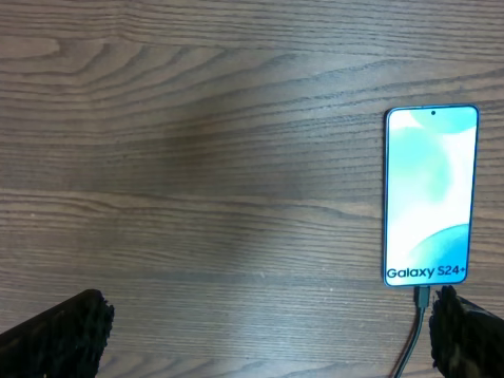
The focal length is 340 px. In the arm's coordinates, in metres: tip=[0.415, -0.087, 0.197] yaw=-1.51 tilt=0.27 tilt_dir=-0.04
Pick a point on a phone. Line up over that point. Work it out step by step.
Phone: at (429, 131)
Going straight down, the gripper lands at: (267, 183)
Offset right in the image ≈ 0.131 m
Offset up in the image ≈ 0.045 m
Image right, in the arm's axes = (cos(yaw), sin(yaw)) = (cos(-1.51), sin(-1.51)) = (0.061, -0.998)
Image up, in the arm's axes = (-sin(yaw), cos(yaw)) = (0.998, 0.061)
Move = offset right × image right + offset up × image up = 0.131 × (0.061, -0.998) + 0.045 × (0.998, 0.061) = (0.053, -0.128) m
New position = tip + move = (0.415, -0.087) + (0.053, -0.128) = (0.468, -0.215) m
Length of the move = √(0.053² + (-0.128)²) = 0.139 m
Lined up before the move (within 0.02 m)? 0.139 ≥ 0.02, so no
